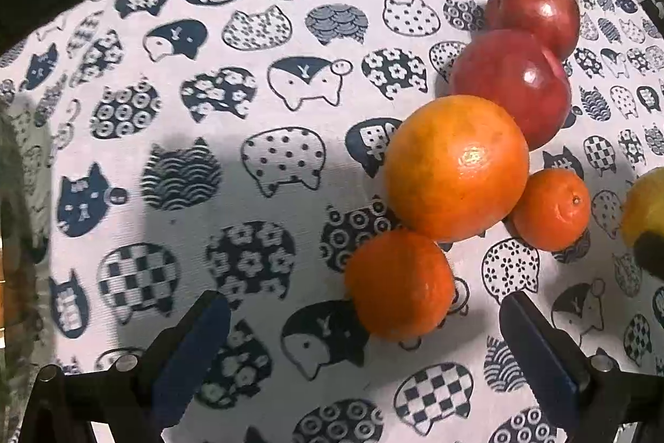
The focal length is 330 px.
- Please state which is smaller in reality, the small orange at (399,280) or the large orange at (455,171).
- the small orange
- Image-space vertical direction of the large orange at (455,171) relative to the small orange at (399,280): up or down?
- up
